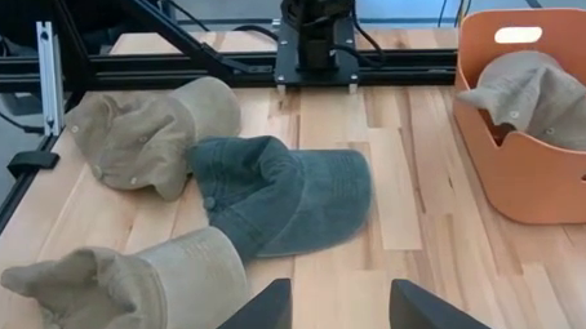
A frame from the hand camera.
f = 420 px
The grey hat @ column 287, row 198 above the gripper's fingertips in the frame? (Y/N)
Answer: Y
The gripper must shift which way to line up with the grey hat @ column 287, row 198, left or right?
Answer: left
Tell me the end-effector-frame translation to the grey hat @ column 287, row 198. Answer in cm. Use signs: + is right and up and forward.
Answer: -3.0, -6.5, 30.8
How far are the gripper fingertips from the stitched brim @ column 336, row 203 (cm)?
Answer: 33.4
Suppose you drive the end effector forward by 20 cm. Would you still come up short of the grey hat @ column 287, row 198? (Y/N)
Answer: Y
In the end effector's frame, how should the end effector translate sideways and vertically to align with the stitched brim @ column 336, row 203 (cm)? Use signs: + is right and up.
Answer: 2.0, -7.6
